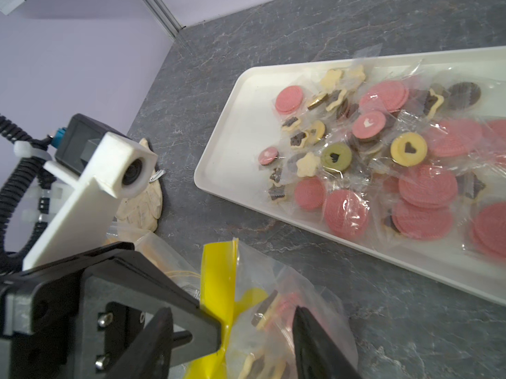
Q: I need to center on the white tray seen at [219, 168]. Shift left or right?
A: Left
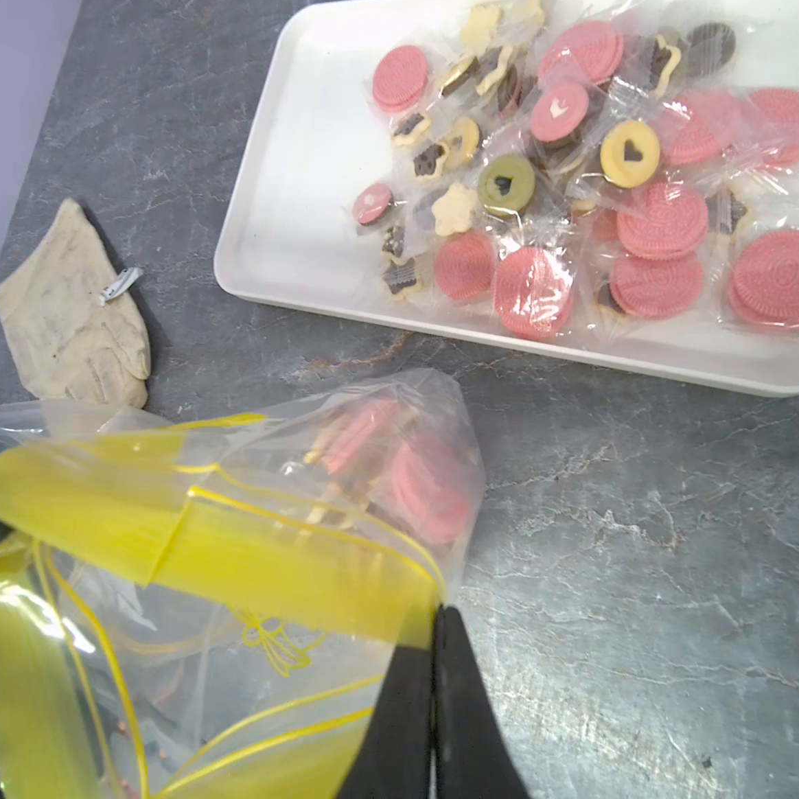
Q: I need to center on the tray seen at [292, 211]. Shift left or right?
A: Left
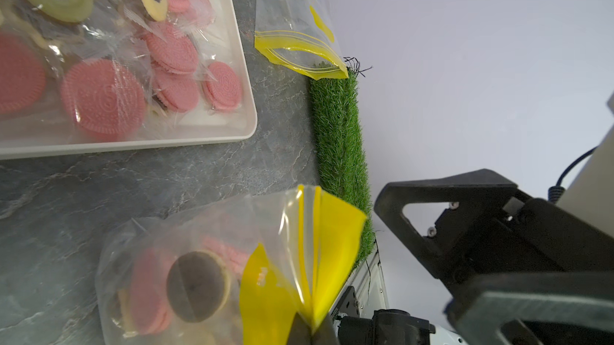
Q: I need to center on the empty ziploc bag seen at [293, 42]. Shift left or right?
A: Left
